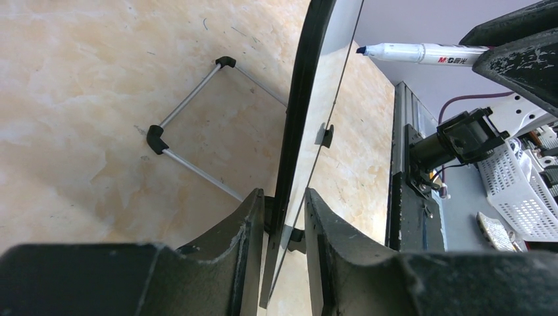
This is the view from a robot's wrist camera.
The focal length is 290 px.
Which side would I find the white marker on relative to my fingers, left or right?
Right
In the direction the gripper is pointing, how far off is the white marker?
About 4.6 cm
